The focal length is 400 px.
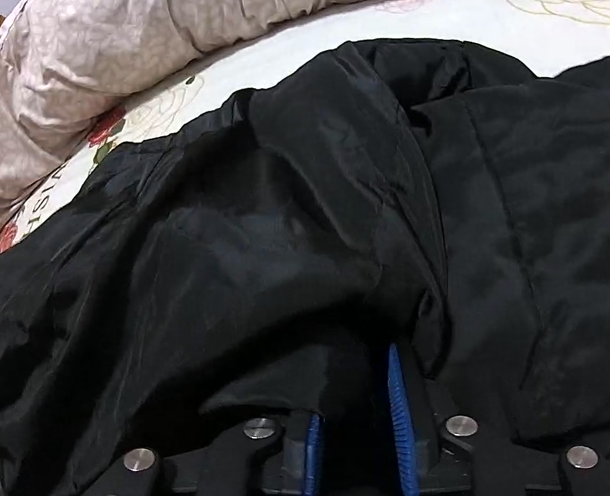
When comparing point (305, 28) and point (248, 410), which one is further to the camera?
point (305, 28)

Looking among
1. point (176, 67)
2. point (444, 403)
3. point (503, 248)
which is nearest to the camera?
point (444, 403)

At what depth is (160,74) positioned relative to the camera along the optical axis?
573 millimetres

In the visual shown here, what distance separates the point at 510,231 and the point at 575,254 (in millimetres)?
27

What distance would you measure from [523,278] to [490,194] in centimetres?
3.6

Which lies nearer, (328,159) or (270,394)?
(270,394)

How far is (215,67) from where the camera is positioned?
21.00 inches

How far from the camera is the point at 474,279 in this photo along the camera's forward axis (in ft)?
0.43

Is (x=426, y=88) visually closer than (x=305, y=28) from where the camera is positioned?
Yes

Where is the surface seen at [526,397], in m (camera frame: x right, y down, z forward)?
(0.072, 0.050, 0.110)

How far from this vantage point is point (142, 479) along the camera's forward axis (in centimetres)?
6.2

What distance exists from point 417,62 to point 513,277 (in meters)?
0.13

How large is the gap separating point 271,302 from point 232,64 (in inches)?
19.29

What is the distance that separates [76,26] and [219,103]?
1.032 ft

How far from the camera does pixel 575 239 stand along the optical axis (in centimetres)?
12.2

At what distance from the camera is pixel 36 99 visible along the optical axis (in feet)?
1.77

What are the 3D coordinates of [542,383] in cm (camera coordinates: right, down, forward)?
(7.8, 4.6, 10.9)

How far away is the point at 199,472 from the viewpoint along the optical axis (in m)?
0.07

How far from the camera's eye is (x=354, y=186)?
0.491 ft

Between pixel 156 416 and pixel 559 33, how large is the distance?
41.2 cm

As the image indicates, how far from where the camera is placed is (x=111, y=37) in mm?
492

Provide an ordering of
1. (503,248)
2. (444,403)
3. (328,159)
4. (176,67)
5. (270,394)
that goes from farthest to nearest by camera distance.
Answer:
1. (176,67)
2. (328,159)
3. (503,248)
4. (270,394)
5. (444,403)

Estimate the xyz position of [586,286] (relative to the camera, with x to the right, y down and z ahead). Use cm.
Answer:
(10.0, 1.4, 11.5)
